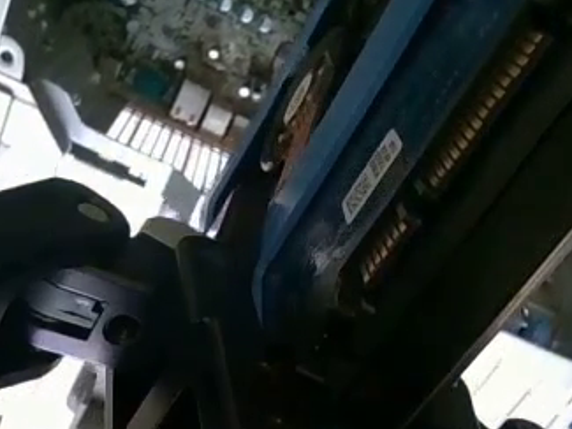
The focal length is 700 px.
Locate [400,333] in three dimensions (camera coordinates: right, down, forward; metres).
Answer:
(0.016, 0.017, 0.096)

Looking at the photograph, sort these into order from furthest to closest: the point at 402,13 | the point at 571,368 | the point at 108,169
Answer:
the point at 571,368 > the point at 108,169 > the point at 402,13

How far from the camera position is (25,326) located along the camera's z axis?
0.318ft

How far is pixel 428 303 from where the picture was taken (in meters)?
0.094

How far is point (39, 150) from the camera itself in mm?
311

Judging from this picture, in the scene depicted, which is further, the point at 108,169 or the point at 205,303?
the point at 108,169

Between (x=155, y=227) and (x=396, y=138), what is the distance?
0.044 meters

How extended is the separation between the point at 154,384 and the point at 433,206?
0.160 ft

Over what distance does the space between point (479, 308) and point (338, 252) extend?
0.072ft

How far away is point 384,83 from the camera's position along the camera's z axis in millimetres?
114

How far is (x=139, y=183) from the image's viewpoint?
334 mm

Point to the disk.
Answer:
(423, 115)

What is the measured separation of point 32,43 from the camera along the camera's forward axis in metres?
0.328

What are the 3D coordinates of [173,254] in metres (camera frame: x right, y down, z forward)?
(-0.018, 0.007, 0.112)

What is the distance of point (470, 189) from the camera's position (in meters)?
0.089

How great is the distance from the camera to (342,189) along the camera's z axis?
0.365 ft

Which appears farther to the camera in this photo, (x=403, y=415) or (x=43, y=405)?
(x=43, y=405)

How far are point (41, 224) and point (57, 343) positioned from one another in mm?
18
